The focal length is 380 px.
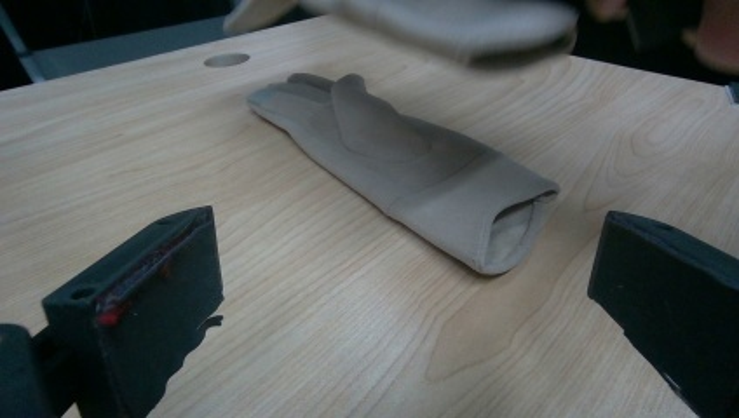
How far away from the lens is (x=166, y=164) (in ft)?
0.818

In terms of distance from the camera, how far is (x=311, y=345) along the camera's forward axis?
0.465 ft

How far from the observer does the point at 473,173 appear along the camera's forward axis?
214 millimetres

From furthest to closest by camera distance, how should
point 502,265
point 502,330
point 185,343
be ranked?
point 502,265
point 502,330
point 185,343

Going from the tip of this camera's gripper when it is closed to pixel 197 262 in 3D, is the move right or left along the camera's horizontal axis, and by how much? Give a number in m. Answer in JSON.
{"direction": "left", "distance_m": 0.045}

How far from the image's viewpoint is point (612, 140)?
254 millimetres

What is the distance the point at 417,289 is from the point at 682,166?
0.625 feet

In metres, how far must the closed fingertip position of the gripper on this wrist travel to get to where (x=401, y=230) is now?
0.078

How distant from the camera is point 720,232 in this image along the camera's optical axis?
182 millimetres

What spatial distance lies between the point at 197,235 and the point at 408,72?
32.9 centimetres

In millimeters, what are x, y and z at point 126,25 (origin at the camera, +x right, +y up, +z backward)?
(-709, 537, -1093)

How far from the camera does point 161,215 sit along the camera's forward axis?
20.6cm

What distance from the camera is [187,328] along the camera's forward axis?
7.5 cm

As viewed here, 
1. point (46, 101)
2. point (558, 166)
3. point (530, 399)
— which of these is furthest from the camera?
point (46, 101)

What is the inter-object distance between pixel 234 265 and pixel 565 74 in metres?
0.337

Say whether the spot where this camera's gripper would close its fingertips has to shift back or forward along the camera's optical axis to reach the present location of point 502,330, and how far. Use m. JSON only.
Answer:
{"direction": "forward", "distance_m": 0.031}

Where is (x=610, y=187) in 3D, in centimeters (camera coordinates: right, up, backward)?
(13.7, 1.3, -21.3)

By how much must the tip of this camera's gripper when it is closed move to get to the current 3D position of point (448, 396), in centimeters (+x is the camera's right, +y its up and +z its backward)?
(1.7, -5.5, -1.2)

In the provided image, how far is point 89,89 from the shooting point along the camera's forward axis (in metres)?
0.364

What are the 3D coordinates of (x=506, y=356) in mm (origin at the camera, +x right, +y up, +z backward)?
(49, -53, -136)

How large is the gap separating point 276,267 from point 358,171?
79 mm

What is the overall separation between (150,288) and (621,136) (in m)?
0.292

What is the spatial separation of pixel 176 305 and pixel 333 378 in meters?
0.077

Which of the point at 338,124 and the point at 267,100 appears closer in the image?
the point at 338,124

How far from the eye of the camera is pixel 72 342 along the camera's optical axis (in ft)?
0.179

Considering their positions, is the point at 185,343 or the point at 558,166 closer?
the point at 185,343

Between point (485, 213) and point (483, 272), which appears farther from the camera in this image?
point (485, 213)
